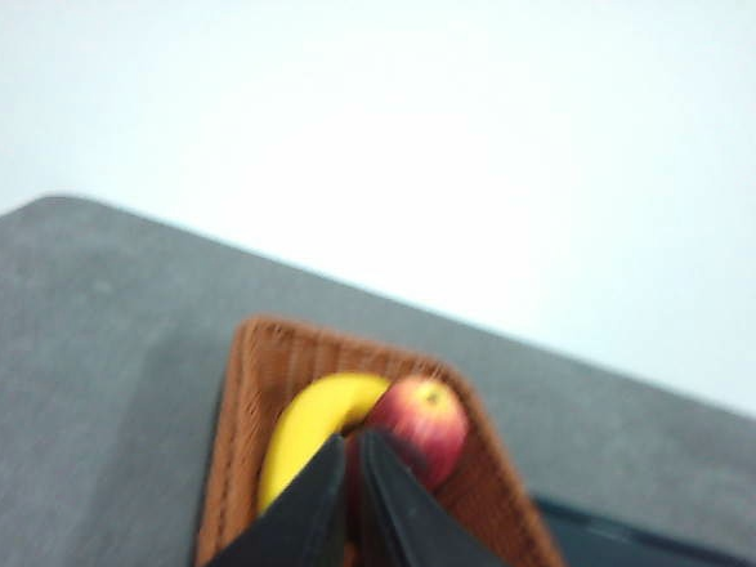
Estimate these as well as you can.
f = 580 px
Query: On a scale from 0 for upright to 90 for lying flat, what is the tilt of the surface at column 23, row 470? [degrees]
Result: approximately 90°
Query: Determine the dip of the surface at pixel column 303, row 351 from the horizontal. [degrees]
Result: approximately 80°
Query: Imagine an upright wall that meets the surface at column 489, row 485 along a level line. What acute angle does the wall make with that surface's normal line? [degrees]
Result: approximately 73°
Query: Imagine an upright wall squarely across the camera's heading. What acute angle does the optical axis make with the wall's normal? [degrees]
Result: approximately 18°
